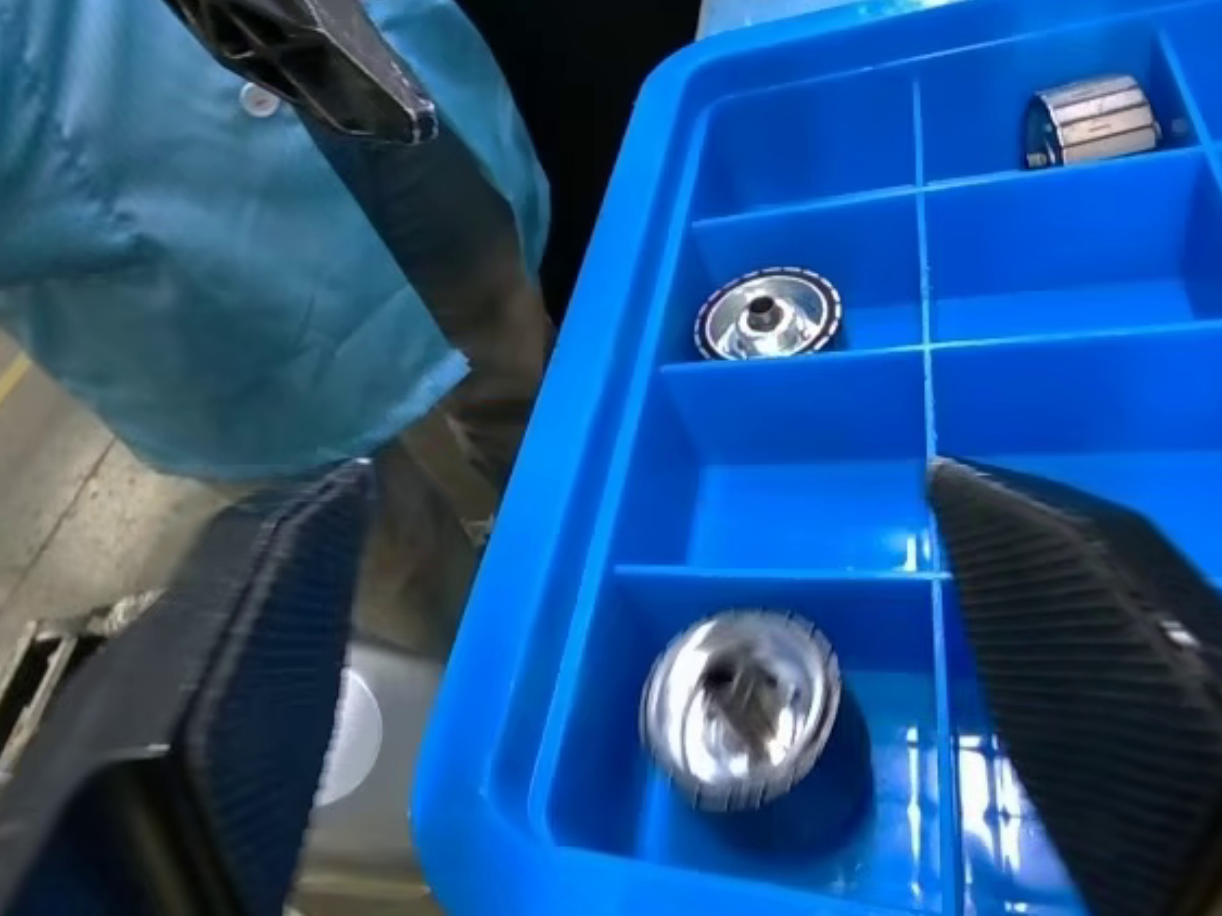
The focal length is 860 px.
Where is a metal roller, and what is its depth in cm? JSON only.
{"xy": [745, 704], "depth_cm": 14.2}
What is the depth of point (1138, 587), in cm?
6.9
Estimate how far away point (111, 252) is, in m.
0.465
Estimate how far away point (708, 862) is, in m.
0.148
